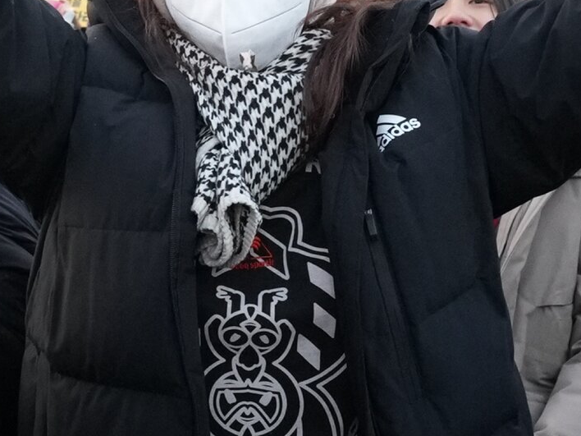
Prompt: What's the depth to the houndstooth scarf? Give it in meters.
Response: 1.52 metres from the camera.

Prompt: What's the depth to the white face mask seen at (x=240, y=6)? Give it in meters.
Response: 1.63 metres from the camera.

Prompt: What's the depth to pixel (x=208, y=199)? Give it in meters.
Response: 1.47 metres from the camera.

Prompt: What's the depth to pixel (x=87, y=119)? Give it in meters.
Response: 1.56 metres from the camera.

Prompt: What's the depth to pixel (x=580, y=304)? Give it in meters.
Response: 2.11 metres from the camera.

Prompt: What's the depth to pixel (x=576, y=142)? Give it in meters.
Response: 1.51 metres from the camera.

Prompt: So how far is the houndstooth scarf seen at (x=244, y=139) from pixel (x=576, y=142)? Give it in meters.
Response: It comes to 0.28 metres.

